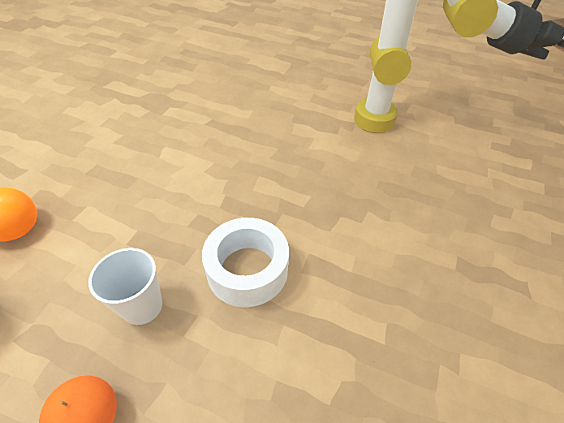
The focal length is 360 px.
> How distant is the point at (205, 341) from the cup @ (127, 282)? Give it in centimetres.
12.8 centimetres
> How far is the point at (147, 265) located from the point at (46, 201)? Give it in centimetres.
27.2 centimetres
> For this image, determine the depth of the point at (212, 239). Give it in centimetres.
49.3 centimetres
